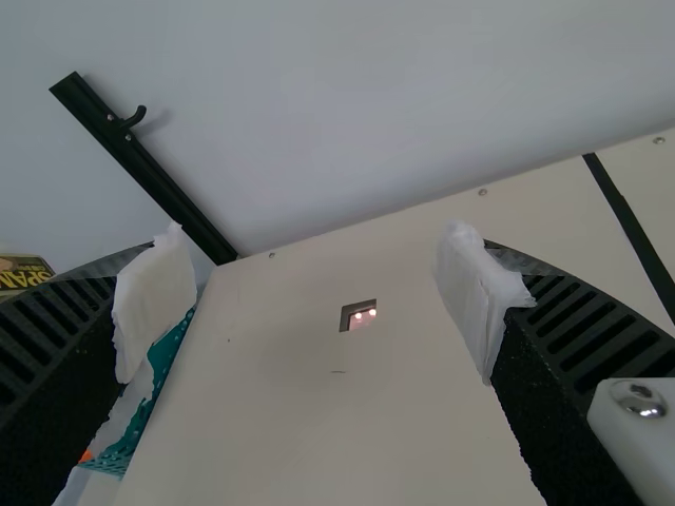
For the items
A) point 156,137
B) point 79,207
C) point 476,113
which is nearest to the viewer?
point 476,113

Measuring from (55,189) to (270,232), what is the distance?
48.0 centimetres

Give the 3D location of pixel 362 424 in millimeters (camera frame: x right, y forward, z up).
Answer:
(31, 534, -222)

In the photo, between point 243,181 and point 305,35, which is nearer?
point 305,35

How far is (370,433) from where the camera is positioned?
1.705 ft

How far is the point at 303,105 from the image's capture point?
2.346 ft

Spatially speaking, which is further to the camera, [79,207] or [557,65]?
[79,207]

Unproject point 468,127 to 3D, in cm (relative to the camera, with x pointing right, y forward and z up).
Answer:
(22.3, 70.7, 21.5)

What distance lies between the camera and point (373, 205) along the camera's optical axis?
846 millimetres

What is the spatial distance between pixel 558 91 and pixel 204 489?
80.2 centimetres

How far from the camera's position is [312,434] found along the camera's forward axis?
557 millimetres

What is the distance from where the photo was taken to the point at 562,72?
0.630 meters

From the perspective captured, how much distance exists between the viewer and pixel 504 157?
0.738 m

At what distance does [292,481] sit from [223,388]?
0.737 feet

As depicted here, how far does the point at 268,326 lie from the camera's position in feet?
2.437

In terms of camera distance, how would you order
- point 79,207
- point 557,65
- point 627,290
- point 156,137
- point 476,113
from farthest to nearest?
point 79,207 → point 156,137 → point 476,113 → point 557,65 → point 627,290

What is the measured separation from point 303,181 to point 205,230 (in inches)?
10.07

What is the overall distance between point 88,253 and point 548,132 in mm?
1071

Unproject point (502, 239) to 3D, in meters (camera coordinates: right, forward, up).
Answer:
(0.248, 0.626, 0.019)

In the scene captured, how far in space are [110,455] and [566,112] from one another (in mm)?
956

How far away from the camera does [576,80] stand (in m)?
0.636

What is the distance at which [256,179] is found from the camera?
837 mm

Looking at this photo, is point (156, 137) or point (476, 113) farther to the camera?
point (156, 137)
